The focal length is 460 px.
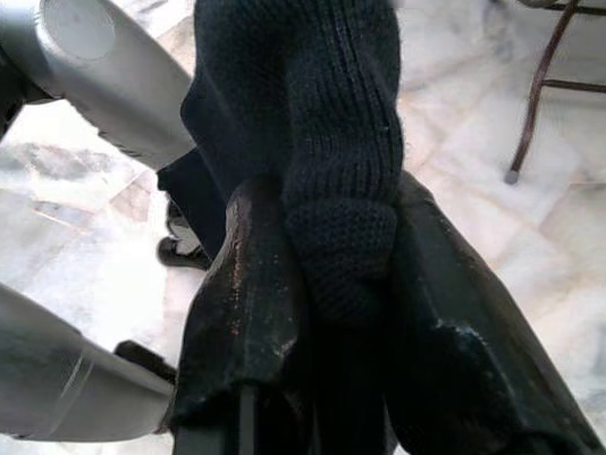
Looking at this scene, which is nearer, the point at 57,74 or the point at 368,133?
the point at 368,133

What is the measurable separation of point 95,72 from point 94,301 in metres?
0.660

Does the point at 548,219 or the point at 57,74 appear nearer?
the point at 57,74

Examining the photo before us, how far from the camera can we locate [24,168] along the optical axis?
0.955 m

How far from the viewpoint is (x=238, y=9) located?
6.9cm

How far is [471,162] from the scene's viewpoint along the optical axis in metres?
1.088

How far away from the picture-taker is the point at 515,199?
1.032 m

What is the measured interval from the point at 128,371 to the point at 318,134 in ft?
1.361

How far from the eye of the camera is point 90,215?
92.1cm

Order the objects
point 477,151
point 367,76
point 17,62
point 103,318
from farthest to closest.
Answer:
point 477,151 → point 103,318 → point 17,62 → point 367,76

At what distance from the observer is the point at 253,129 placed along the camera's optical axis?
0.286 ft

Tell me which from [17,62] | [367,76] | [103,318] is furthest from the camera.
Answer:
[103,318]

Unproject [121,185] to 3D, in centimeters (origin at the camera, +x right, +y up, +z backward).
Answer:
(-38.4, 8.9, -94.8)

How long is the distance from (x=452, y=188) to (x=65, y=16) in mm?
908

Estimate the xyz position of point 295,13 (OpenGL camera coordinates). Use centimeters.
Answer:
(-0.1, 3.1, -6.5)

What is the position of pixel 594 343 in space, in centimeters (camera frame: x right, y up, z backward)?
(53.9, -21.4, -87.4)

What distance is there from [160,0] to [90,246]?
65.2 centimetres

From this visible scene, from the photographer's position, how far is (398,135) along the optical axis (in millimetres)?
66

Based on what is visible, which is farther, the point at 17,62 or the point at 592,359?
the point at 592,359

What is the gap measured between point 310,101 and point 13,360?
329 mm

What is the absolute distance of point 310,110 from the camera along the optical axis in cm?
6.5

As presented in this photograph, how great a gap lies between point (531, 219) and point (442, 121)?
326 millimetres

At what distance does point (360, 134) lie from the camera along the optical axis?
0.064 metres
